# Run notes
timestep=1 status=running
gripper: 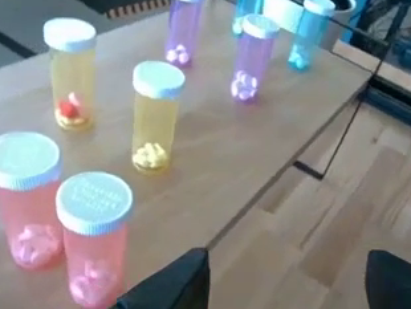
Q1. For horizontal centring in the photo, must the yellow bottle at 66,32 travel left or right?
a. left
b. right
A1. b

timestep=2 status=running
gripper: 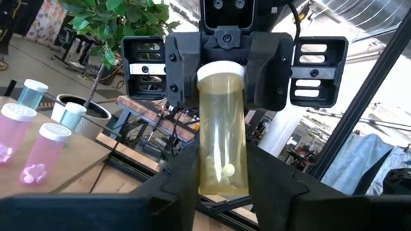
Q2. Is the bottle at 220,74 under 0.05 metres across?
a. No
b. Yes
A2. b

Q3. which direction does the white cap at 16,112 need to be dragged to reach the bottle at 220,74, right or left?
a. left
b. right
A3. b

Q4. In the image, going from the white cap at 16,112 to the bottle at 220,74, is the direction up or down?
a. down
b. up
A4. b

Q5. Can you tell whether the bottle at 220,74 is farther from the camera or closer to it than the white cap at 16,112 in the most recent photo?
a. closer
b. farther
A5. a

